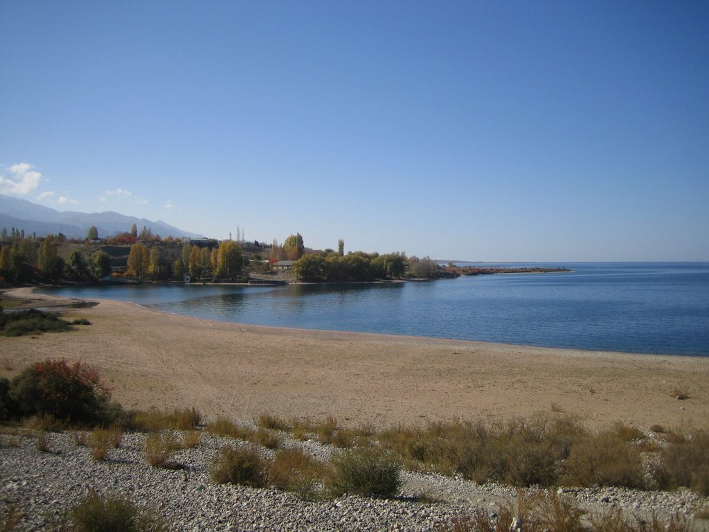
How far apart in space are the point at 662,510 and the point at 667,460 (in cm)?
193

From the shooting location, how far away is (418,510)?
20.0 feet

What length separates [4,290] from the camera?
237 ft

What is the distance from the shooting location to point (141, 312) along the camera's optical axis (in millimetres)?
46188

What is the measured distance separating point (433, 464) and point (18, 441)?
26.3 ft

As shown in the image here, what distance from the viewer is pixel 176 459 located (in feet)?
27.3

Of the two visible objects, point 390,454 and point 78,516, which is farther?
point 390,454

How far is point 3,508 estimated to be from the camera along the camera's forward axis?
17.7ft

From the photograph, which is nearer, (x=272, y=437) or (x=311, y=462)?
(x=311, y=462)

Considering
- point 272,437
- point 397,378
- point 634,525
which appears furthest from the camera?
point 397,378

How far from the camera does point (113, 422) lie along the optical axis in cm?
1078

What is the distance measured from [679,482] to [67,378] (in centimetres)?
1315

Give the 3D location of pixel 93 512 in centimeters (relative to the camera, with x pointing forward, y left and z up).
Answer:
(465, 277, -262)

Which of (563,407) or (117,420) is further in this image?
(563,407)

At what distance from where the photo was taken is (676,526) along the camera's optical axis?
16.4ft

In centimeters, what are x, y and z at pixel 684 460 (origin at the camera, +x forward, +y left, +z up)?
(757, -571, -337)

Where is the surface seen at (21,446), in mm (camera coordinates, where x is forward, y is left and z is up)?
(8102, 6171, -3338)

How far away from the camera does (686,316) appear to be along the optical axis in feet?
137

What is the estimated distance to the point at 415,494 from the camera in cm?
696

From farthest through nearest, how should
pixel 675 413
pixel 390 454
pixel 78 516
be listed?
pixel 675 413
pixel 390 454
pixel 78 516

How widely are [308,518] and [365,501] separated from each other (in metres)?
1.01

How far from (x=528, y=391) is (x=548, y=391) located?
799mm

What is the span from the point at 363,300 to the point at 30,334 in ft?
147
